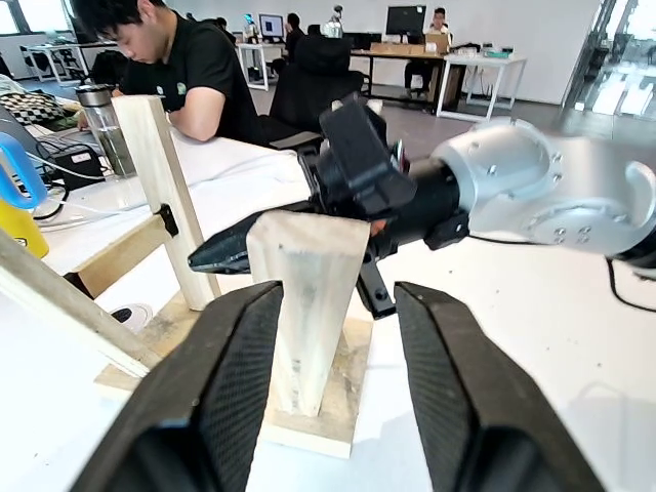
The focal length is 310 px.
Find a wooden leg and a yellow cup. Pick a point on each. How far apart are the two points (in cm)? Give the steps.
Wooden leg: pixel (141, 118), depth ~ 21.8 cm
Yellow cup: pixel (16, 222), depth ~ 42.8 cm
Gap in the image plane ~ 31.1 cm
Depth gap = 42.8 - 21.8 = 21.0 cm
Straight-line distance = sqrt(gap in the image plane**2 + depth gap**2) = sqrt(31.1**2 + 21.0**2) = 37.5 cm
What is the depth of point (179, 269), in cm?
29.5
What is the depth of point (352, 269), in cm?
14.1
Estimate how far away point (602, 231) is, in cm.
19.4
